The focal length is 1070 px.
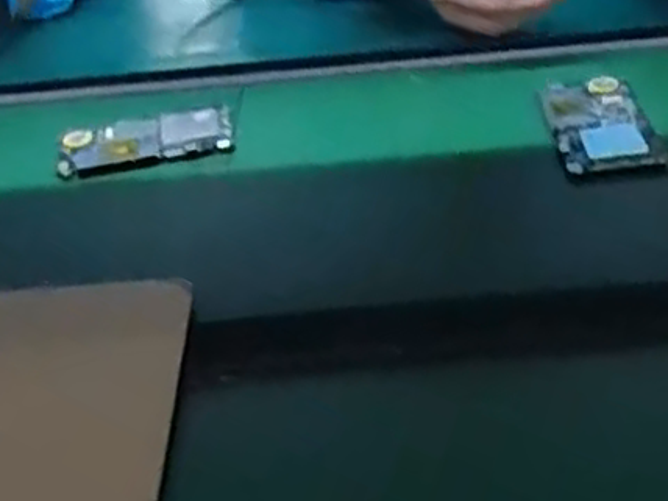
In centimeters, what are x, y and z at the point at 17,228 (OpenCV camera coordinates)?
(-20.9, -1.4, 72.3)

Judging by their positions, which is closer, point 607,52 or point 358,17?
point 607,52

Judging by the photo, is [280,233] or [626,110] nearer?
[280,233]

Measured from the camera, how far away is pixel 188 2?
1.109 meters

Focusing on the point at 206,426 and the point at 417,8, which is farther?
the point at 417,8

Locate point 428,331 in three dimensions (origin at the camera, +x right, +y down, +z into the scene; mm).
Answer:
(50, 43, 562)

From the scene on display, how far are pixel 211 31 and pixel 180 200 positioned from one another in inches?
14.41

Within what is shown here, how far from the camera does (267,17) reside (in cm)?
98.8

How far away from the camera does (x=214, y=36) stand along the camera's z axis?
0.977 metres

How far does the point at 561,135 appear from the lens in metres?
0.717

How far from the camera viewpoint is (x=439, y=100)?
2.694ft

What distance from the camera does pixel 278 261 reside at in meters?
0.668

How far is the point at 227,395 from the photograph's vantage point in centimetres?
54.7

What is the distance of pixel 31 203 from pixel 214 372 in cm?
23.0

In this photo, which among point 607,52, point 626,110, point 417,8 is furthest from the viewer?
point 417,8

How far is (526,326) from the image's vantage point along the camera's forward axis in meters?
0.564

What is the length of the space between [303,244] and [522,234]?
14.6 centimetres

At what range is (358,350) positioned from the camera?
55.8 cm

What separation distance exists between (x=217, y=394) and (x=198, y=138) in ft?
0.883

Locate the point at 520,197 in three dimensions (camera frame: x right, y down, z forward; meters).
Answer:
(0.122, -0.035, 0.695)

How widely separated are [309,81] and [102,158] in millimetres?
158

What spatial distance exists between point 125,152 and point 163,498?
1.067ft

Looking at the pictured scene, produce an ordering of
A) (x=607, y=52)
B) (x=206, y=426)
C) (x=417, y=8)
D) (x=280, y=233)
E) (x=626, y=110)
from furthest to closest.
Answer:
(x=417, y=8) → (x=607, y=52) → (x=626, y=110) → (x=280, y=233) → (x=206, y=426)
